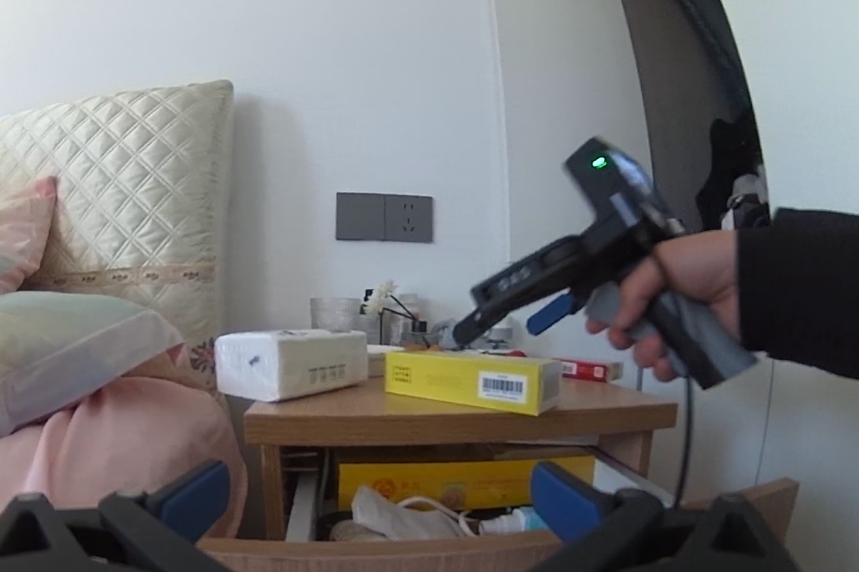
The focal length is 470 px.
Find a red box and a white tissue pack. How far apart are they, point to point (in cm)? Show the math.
Red box: pixel (579, 366), depth ≈ 54.1 cm
White tissue pack: pixel (286, 364), depth ≈ 38.9 cm
Difference across the image ≈ 32.3 cm
Depth difference = 54.1 - 38.9 = 15.2 cm
Straight-line distance = √(difference across the image² + depth difference²) = √(32.3² + 15.2²) = 35.7 cm
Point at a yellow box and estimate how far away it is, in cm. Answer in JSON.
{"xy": [471, 378], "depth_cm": 38.8}
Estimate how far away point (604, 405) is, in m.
0.387
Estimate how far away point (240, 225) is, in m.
0.753
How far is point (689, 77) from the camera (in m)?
0.802
